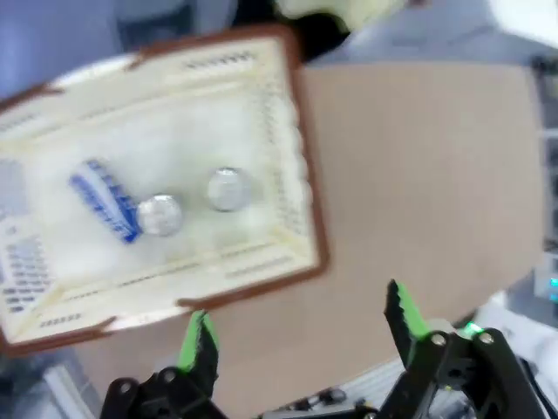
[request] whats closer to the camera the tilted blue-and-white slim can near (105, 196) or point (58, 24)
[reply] Pretty sure it's the tilted blue-and-white slim can near (105, 196).
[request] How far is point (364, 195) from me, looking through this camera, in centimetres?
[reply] It's 53.5 cm away.
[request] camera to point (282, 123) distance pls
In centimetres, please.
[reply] It's about 30.7 cm away.
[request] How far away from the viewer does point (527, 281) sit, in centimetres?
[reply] Approximately 210.7 cm.
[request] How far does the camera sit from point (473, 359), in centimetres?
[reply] 8.5 cm from the camera.
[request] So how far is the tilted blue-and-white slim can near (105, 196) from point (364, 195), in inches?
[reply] 16.2 in
